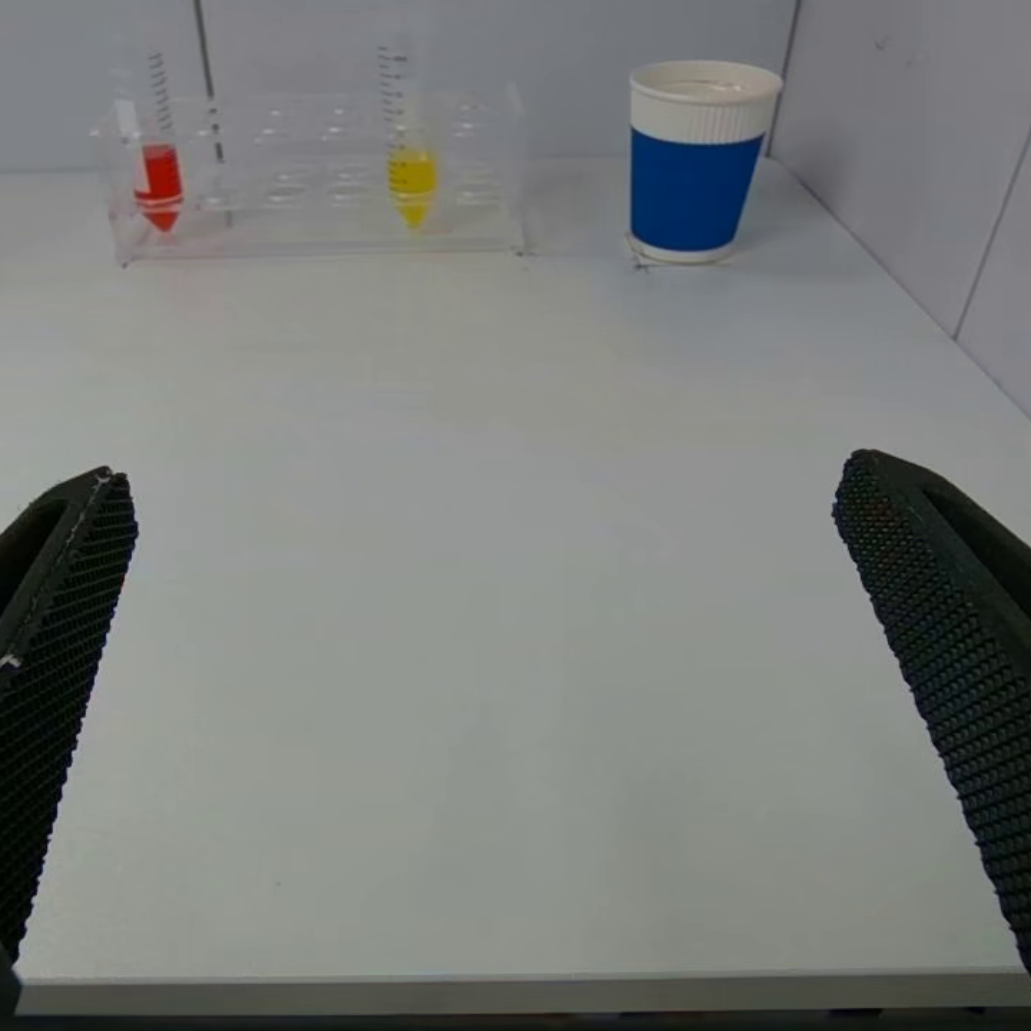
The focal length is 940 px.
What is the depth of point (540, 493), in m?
0.352
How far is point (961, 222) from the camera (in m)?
0.431
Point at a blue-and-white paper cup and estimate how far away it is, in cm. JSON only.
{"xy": [702, 102], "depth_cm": 44.8}
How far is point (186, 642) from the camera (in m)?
0.295
